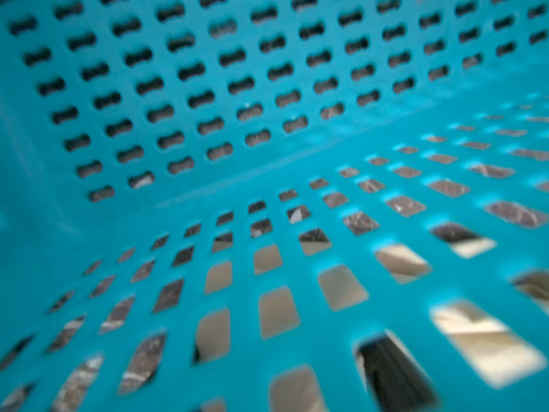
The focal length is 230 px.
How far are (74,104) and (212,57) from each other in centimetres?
5.4

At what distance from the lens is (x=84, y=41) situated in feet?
0.282

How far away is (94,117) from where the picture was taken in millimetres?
92

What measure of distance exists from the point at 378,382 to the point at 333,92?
0.108 metres

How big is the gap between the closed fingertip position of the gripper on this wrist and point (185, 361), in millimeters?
51

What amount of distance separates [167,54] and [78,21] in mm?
30

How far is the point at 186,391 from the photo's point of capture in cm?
4.8

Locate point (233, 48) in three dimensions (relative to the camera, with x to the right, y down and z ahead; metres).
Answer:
(-0.016, -0.057, 0.090)

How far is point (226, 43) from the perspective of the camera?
0.292 feet

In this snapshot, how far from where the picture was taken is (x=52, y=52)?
8.5 cm

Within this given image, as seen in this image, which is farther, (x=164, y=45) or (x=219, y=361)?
(x=164, y=45)

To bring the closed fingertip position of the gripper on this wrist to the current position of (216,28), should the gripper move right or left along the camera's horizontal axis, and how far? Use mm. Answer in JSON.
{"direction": "left", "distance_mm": 28}

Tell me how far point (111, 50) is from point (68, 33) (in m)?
0.014

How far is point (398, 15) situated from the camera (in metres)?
0.093

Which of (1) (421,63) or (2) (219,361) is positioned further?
(1) (421,63)

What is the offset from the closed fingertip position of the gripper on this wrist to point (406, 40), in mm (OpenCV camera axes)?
(51, -117, 0)

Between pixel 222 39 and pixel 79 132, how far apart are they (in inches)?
2.53

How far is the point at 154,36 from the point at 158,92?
0.059ft

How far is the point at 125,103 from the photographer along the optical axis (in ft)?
0.299

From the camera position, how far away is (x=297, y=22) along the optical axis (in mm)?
90

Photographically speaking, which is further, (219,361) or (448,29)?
(448,29)

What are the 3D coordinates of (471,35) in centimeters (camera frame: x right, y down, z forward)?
(9.1, -7.4, 10.1)

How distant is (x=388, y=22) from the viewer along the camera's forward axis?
0.094 meters

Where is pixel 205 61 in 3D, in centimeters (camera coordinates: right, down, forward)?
(-2.6, -5.2, 9.0)
